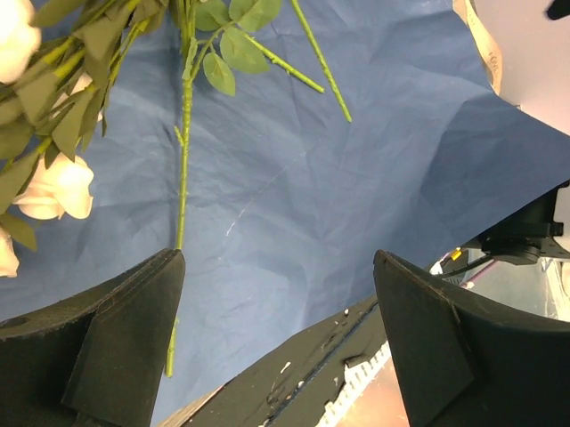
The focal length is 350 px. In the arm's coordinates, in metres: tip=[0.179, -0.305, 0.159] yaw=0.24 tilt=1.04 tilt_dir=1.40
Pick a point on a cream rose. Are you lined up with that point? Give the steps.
Cream rose: at (56, 191)
Where the gripper would land, going straight down: (174, 245)
Offset right in the picture ~ -0.078 m
Offset up in the picture ~ 0.035 m
Picture right, in the arm's axes = (cos(yaw), sin(yaw)) = (cos(0.24), sin(0.24)) = (0.971, 0.238)
Picture up, in the arm's axes = (-sin(yaw), cos(yaw)) = (-0.238, 0.971)
Move = offset right * picture right + offset up * picture up = -0.078 * (0.971, 0.238) + 0.035 * (-0.238, 0.971) = (-0.084, 0.015) m
Goal = tip + move = (0.179, -0.305) + (-0.084, 0.015) = (0.095, -0.290) m
Distance to move = sqrt((-0.084)**2 + 0.015**2) = 0.085 m
Lined up (within 0.02 m)? 0.085 >= 0.02, so no
